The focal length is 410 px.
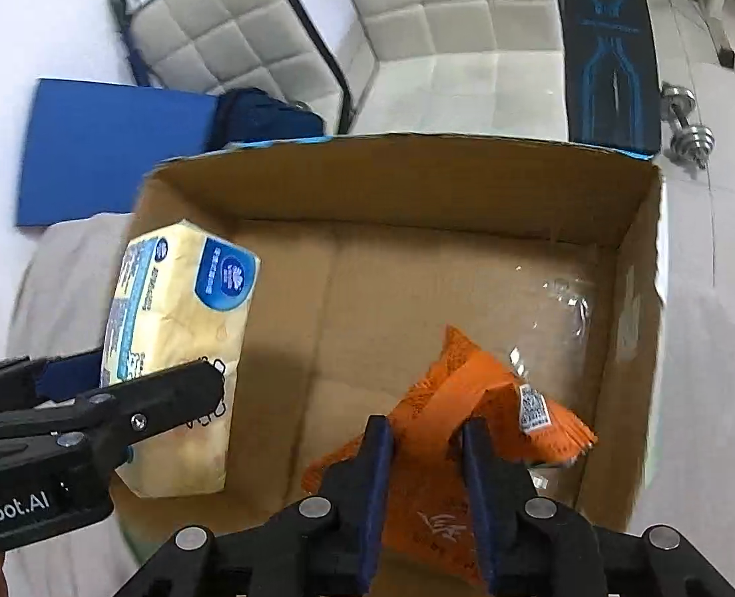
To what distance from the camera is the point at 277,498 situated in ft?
0.940

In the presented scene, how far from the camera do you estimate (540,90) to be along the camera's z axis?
24.42 inches

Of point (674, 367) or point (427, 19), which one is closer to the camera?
point (674, 367)

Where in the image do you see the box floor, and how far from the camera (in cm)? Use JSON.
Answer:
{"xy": [429, 285], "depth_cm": 27.3}

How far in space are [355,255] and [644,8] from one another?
1.273 metres

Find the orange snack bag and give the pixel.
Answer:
(483, 404)

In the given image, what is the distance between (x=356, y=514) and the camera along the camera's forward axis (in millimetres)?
78

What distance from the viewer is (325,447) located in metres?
0.281

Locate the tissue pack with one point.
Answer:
(176, 351)

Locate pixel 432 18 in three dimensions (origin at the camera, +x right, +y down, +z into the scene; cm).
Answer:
(9.9, -52.8, 63.6)

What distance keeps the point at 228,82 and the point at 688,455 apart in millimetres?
974

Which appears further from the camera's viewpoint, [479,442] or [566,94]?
[566,94]

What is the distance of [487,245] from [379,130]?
0.547 m

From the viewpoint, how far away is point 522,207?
215 mm

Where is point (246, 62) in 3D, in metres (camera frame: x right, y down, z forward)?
(-0.267, -0.486, 0.730)

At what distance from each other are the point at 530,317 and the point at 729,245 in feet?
3.100

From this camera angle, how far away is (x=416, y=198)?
0.242 m

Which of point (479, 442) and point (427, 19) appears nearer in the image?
point (479, 442)

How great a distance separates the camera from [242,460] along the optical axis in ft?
1.011

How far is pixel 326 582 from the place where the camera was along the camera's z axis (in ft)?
0.207
